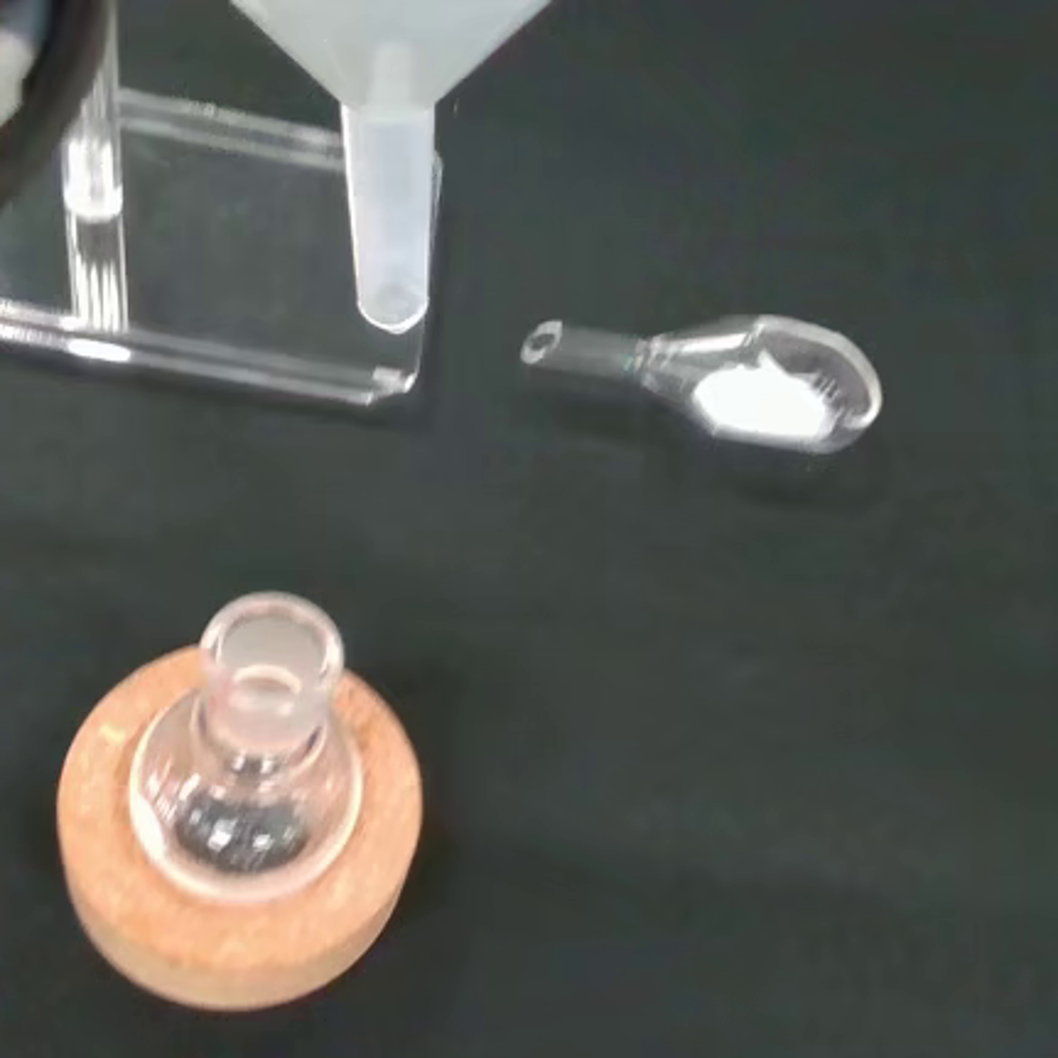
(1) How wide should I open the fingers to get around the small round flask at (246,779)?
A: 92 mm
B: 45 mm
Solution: B
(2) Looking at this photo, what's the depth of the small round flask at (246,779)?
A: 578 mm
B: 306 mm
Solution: B
